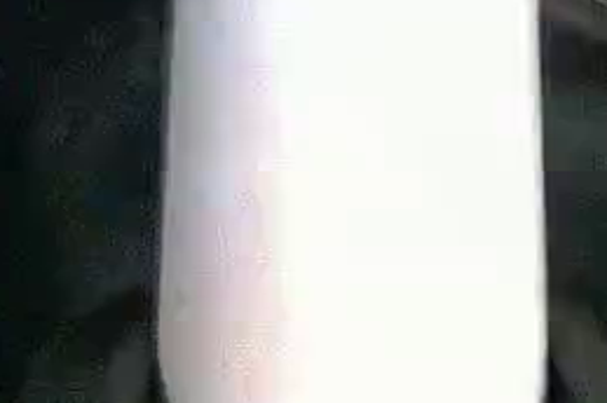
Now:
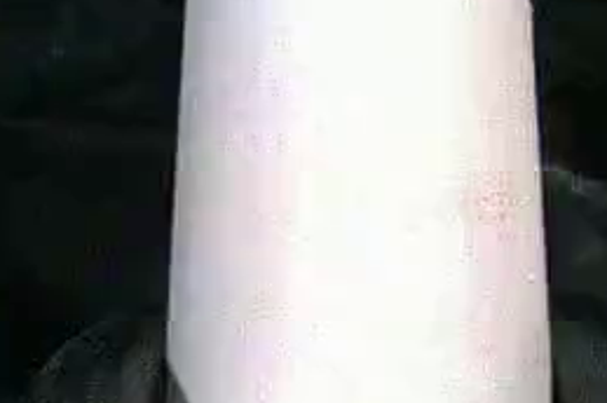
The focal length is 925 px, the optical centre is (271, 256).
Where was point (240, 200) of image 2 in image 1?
moved
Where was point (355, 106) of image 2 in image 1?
moved
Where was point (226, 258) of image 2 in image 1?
moved
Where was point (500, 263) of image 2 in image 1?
moved
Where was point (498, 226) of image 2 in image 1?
moved
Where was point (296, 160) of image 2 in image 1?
moved
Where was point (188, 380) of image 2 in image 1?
moved
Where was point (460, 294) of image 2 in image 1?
moved
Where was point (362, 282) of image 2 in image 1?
moved
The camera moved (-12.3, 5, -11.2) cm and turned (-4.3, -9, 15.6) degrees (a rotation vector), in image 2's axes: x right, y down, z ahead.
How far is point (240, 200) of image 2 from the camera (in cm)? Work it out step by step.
In image 1: it moved, so can't triangulate
Estimated depth ≈ 9.0 cm
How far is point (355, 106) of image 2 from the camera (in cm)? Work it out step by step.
In image 1: it moved, so can't triangulate
Estimated depth ≈ 8.8 cm
